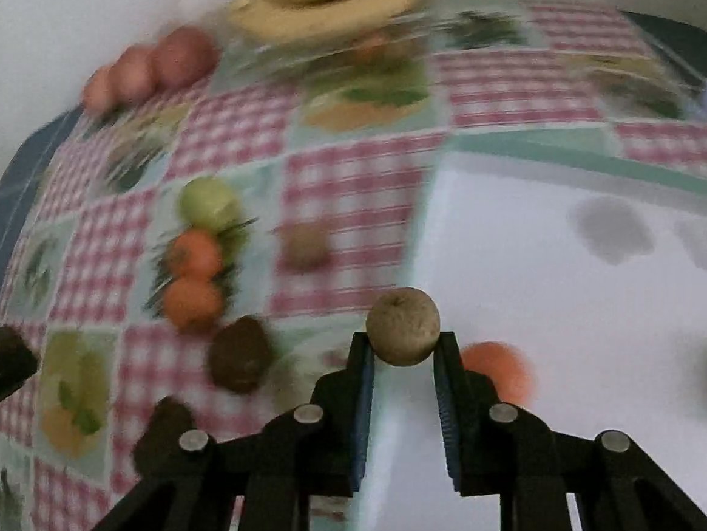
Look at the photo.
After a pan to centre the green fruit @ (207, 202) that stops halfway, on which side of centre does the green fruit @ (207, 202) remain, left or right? left
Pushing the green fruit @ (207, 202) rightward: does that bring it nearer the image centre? yes
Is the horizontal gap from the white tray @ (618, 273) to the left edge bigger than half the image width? yes
